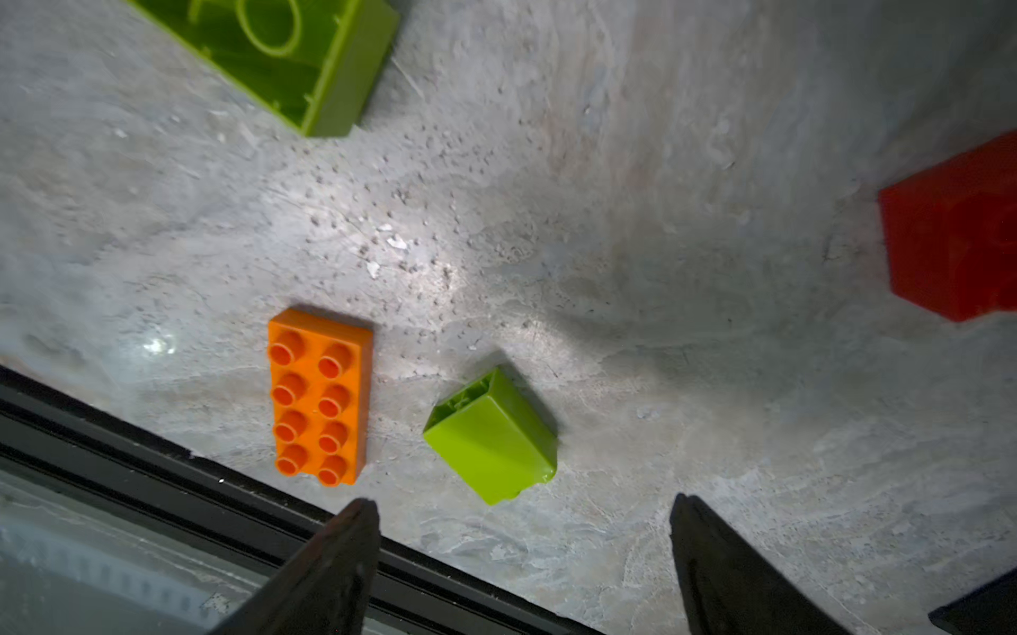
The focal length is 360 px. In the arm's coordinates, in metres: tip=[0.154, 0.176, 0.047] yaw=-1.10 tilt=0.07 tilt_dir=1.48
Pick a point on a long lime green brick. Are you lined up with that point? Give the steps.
Long lime green brick: at (485, 431)
Spot straight below the gripper: (525, 440)
Offset right in the image ≈ -0.013 m
Offset up in the image ≈ 0.003 m
Image right, in the arm's axes = (cos(yaw), sin(yaw)) = (cos(-1.10), sin(-1.10)) = (0.454, -0.891)
Image up, in the arm's axes = (-sin(yaw), cos(yaw)) = (0.891, 0.454)
Move = offset right × image right + offset up × image up = -0.013 × (0.454, -0.891) + 0.003 × (0.891, 0.454) = (-0.003, 0.013) m
Target = tip + move = (0.154, 0.176) + (-0.003, 0.013) = (0.151, 0.189) m
Distance to move = √((-0.003)² + 0.013²) = 0.013 m
Lined up (within 0.02 m)? 0.013 < 0.02, so yes
